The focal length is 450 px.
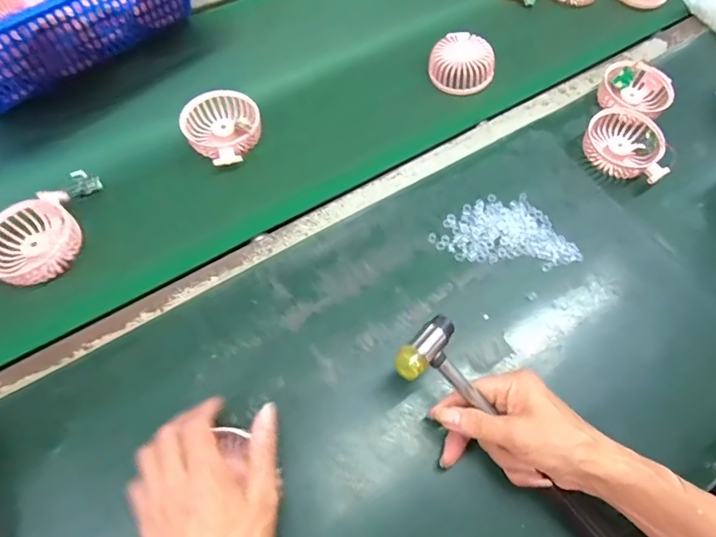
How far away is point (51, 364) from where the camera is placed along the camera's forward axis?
441mm

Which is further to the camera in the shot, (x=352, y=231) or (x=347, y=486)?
(x=352, y=231)

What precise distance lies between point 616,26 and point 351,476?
78.3cm

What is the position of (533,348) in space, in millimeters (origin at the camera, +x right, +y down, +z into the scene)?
(175, 80, 438)

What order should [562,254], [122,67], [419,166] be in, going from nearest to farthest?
[562,254] → [419,166] → [122,67]

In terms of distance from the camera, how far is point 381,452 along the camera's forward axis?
401 mm

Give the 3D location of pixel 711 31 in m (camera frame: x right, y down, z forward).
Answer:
(0.525, -0.352, 0.633)

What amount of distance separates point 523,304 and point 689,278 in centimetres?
19.5

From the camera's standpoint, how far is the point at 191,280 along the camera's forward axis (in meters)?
0.48

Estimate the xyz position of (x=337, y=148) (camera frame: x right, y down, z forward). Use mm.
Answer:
(-35, -216, 820)

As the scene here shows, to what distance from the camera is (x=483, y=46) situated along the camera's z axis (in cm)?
59.3

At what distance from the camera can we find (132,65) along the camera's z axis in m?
0.68

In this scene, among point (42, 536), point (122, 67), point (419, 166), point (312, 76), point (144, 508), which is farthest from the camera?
point (312, 76)

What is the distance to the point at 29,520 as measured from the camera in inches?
14.95

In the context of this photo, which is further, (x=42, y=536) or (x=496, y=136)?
(x=496, y=136)

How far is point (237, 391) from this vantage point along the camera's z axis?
429 mm

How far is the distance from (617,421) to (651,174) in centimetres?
28.8

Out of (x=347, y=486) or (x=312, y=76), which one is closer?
(x=347, y=486)

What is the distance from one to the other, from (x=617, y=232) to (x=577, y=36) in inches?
16.57

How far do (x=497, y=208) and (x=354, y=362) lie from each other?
0.782ft

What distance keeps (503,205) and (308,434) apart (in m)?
0.32

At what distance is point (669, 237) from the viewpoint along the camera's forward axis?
0.49 meters

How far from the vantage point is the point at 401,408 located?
0.41m
